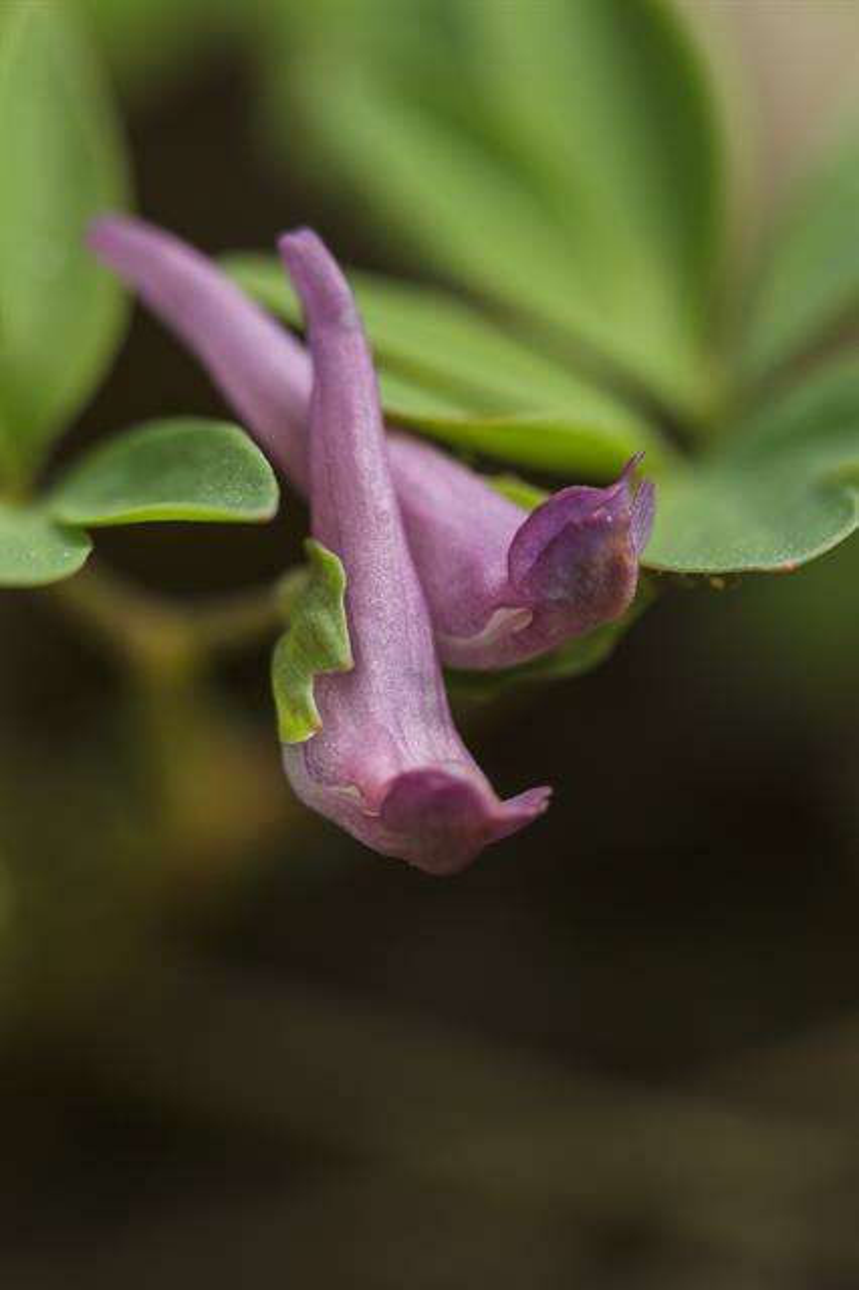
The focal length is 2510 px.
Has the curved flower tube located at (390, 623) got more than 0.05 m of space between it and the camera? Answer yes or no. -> Yes.
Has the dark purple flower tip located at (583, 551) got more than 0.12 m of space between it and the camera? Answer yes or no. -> No.
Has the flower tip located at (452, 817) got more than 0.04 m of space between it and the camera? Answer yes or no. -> Yes.
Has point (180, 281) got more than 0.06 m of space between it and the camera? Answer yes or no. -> Yes.
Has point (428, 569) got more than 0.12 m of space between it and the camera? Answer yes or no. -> No.
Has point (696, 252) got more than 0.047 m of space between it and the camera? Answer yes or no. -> Yes.
